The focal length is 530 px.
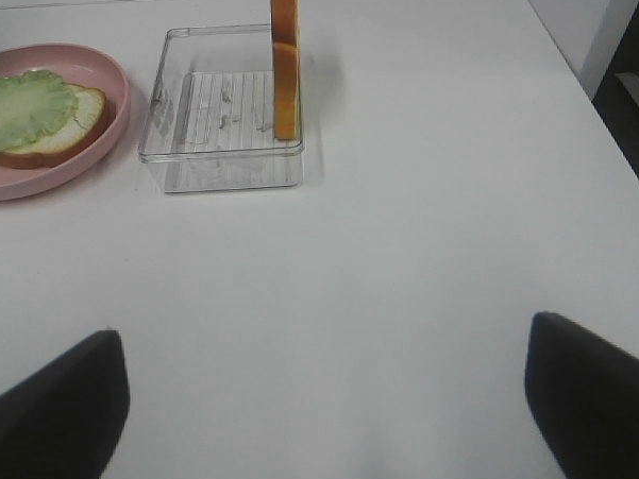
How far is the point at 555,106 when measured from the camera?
0.511 metres

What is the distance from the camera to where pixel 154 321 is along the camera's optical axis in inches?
14.88

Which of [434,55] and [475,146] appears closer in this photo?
[475,146]

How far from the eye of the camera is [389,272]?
1.305ft

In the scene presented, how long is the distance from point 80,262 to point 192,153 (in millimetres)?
120

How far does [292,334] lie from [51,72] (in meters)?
0.364

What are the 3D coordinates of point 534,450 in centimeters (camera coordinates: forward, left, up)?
(31.7, -12.5, -12.3)

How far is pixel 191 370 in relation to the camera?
35.4 cm

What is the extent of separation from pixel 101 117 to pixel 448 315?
0.354m

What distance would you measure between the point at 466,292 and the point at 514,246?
2.34 inches

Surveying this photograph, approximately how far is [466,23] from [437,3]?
54mm

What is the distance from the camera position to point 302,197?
44.8 centimetres

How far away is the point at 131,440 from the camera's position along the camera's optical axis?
1.076ft

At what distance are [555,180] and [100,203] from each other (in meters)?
0.385

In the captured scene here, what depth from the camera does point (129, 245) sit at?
0.420 meters

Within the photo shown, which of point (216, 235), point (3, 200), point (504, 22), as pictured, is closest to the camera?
point (216, 235)

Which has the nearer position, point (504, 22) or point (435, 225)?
point (435, 225)

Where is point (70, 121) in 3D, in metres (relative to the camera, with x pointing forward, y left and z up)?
(0.476, 0.222, 0.106)

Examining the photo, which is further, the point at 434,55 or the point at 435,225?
the point at 434,55

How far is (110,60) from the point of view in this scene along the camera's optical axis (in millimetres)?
524

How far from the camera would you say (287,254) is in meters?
0.411

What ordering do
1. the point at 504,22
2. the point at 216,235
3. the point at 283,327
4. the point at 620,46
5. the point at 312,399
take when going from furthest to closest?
the point at 504,22
the point at 620,46
the point at 216,235
the point at 283,327
the point at 312,399

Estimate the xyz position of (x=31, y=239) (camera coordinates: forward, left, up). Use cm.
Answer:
(42.7, 22.9, 0.0)
